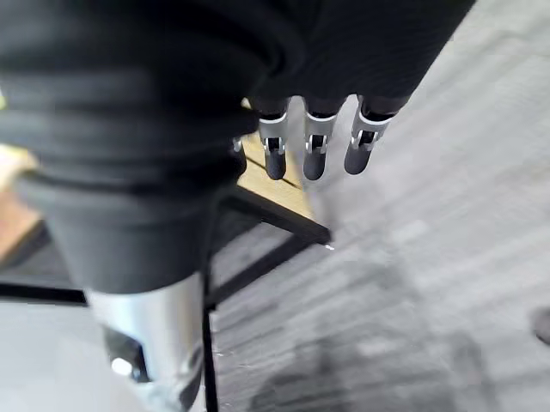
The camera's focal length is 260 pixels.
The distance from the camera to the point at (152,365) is 3.0 inches.
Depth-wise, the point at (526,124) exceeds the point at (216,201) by 20.1 inches.
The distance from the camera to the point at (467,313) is 21.8 inches.
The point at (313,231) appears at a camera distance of 29.7 inches.
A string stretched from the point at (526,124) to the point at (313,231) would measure 21.7 inches.
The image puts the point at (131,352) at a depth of 2.8 inches.
